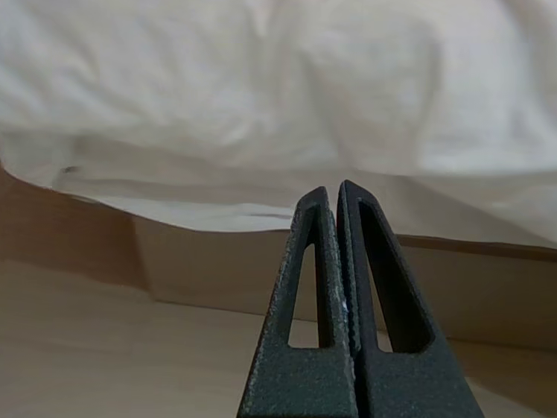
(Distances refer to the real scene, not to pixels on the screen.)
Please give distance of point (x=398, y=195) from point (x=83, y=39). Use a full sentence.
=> A straight line from point (x=398, y=195) to point (x=83, y=39) would be 0.415 m long.
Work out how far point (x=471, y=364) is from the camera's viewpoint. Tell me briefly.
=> The depth of point (x=471, y=364) is 0.836 m.
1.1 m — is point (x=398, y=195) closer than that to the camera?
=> Yes.
